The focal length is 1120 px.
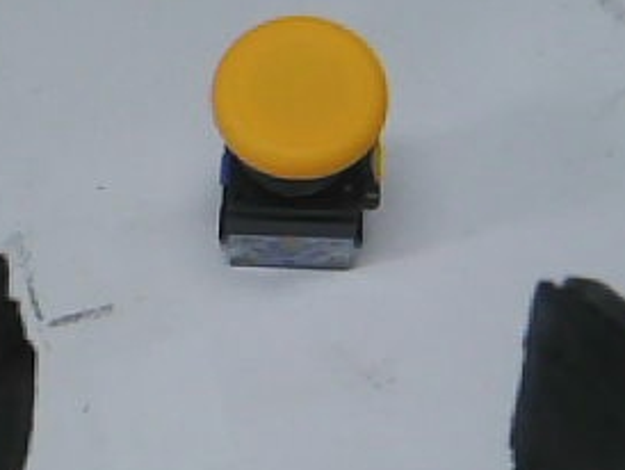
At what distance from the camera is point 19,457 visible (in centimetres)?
11.5

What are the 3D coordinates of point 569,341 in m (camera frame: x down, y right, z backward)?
(0.009, 0.023, -0.104)

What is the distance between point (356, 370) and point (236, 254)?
0.137 ft

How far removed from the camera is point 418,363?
288mm

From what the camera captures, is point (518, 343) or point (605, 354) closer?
point (605, 354)

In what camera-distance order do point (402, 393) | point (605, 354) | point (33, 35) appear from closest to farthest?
1. point (605, 354)
2. point (402, 393)
3. point (33, 35)

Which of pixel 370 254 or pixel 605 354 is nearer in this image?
pixel 605 354

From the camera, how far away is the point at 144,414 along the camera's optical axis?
28.1cm

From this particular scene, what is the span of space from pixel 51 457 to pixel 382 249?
0.318 ft

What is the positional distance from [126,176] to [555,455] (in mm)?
211

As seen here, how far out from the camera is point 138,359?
285 millimetres

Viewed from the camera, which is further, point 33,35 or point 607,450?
point 33,35

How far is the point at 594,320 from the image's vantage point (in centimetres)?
10.2

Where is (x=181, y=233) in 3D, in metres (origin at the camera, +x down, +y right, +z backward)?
(0.000, -0.035, -0.298)

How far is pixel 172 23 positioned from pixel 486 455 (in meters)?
0.147

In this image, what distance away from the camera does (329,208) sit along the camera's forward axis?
0.261 metres

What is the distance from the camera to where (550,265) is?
0.299m

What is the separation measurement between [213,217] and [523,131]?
0.296 ft

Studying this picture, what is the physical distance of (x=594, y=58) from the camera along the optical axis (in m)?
0.323

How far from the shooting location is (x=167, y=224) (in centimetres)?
29.9

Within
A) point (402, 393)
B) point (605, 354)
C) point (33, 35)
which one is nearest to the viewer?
point (605, 354)

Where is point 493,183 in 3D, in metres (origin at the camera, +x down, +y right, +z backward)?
(-0.014, 0.050, -0.307)

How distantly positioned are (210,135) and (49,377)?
77mm
